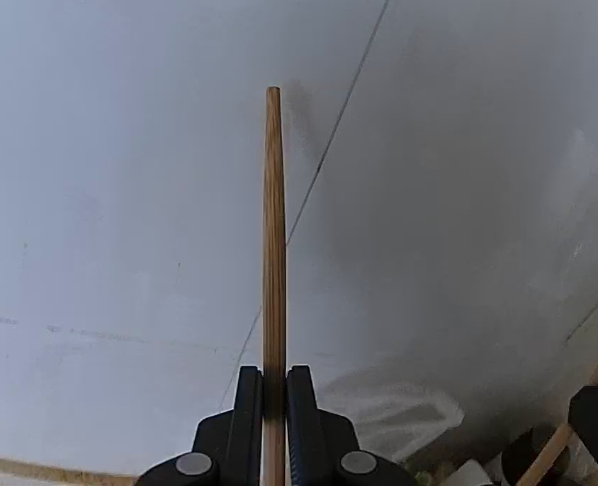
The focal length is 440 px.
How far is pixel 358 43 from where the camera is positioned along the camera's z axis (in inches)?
5.43

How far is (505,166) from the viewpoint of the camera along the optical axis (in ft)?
0.60

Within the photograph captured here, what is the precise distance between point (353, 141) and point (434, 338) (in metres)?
0.14

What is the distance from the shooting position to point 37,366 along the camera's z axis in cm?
20.1

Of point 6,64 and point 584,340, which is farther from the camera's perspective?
point 584,340

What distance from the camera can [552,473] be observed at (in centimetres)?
29.3

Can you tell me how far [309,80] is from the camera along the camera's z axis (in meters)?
0.14

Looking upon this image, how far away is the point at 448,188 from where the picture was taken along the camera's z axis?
18.3cm

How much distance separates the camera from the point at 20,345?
189 millimetres

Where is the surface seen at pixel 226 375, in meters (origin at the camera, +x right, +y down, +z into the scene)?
(-0.039, 0.073, 0.231)

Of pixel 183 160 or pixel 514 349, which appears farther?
pixel 514 349

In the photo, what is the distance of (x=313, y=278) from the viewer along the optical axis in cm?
19.8

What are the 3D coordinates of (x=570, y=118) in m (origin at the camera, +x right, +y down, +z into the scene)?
(0.128, -0.058, 0.171)

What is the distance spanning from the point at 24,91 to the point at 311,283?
143mm

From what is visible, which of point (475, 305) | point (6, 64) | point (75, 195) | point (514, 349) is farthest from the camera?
point (514, 349)

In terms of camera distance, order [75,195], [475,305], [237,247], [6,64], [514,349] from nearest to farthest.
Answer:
[6,64] → [75,195] → [237,247] → [475,305] → [514,349]

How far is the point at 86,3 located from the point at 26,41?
0.02 meters

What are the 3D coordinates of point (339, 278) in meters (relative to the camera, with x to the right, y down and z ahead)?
(0.019, 0.016, 0.201)

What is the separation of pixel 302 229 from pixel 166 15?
9.9 cm

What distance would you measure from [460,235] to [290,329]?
0.310ft

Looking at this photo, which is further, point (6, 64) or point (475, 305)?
point (475, 305)

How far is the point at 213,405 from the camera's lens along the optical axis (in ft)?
0.81

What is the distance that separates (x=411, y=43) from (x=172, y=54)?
82 mm
